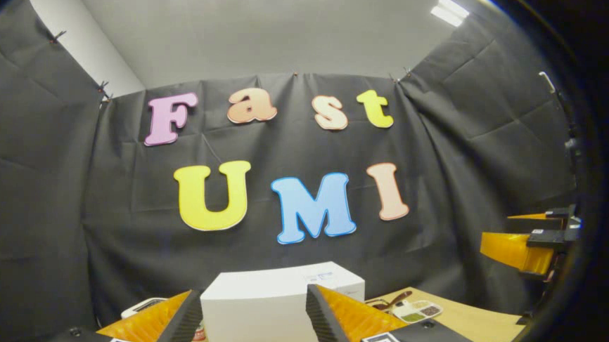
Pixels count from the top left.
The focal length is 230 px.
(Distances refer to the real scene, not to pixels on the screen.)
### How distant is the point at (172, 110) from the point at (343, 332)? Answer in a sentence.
It's about 1.351 m.

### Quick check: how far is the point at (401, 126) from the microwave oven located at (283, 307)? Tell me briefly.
roughly 1.290 m

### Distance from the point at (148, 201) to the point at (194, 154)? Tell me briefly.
Around 0.339 m, point to point.

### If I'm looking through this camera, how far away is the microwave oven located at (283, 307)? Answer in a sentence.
Its depth is about 0.459 m.

